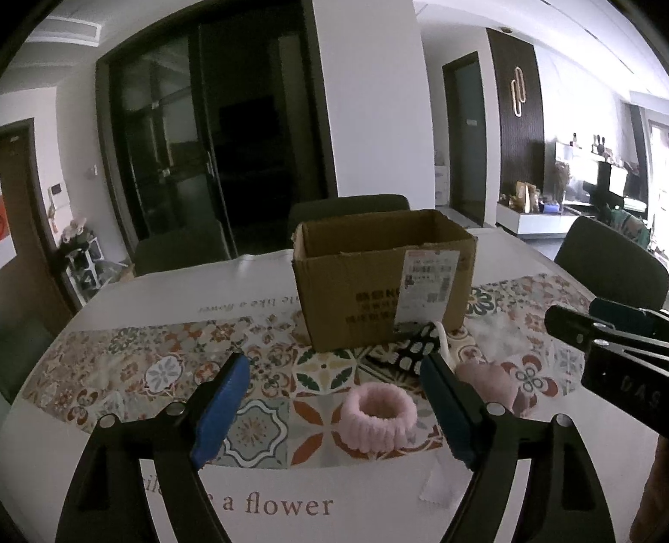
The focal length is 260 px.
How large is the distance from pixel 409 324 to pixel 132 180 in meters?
2.001

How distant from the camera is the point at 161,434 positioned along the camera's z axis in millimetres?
58

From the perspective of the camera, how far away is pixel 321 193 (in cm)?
161.7

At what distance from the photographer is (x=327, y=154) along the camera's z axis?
4.497ft

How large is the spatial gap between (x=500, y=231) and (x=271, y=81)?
1.498 metres

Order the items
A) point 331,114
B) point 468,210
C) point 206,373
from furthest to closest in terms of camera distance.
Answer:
point 468,210 > point 331,114 > point 206,373

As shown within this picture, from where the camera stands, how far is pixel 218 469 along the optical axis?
0.214 metres

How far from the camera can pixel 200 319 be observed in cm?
48.3

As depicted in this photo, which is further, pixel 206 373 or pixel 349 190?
pixel 349 190

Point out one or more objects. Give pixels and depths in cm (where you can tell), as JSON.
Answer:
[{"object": "patterned runner", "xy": [124, 360], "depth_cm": 38.1}, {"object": "cardboard box", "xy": [381, 287], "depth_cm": 32.2}, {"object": "pink ring-shaped band", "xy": [378, 415]}]

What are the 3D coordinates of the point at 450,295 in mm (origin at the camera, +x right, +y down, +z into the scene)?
(159, 32, 337)

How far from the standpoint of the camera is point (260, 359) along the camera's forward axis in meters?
0.373

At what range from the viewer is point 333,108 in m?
1.250

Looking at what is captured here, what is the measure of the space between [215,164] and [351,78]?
3.176ft

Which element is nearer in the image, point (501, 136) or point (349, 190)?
point (349, 190)

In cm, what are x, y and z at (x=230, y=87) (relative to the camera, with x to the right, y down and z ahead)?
(-64.0, -115.8, 125.3)

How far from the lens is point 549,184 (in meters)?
2.134

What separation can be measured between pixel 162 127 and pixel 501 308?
6.480 feet
